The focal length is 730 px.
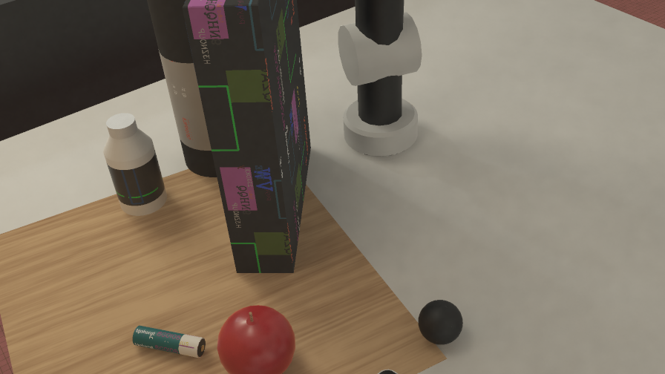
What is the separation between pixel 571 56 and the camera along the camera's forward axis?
103.2cm

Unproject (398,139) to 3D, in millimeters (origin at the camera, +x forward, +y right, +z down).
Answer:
(864, 79, -56)

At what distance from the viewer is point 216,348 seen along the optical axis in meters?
0.671

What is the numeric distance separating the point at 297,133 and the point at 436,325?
0.261 metres

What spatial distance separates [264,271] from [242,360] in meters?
0.149

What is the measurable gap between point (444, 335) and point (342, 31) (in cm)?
36.7

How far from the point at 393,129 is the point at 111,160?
0.321 meters

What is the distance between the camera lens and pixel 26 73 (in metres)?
1.031

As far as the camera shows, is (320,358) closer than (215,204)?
Yes

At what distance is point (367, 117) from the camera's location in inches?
34.14

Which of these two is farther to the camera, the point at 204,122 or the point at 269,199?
the point at 204,122

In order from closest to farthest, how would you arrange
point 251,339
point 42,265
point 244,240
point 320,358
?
point 251,339, point 320,358, point 244,240, point 42,265

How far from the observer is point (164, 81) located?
1.043m

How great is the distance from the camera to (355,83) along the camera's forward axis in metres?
0.822

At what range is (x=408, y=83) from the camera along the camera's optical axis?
100.2 centimetres

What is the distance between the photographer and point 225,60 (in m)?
0.583

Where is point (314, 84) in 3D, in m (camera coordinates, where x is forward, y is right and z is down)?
(1.013, -0.025, -0.142)

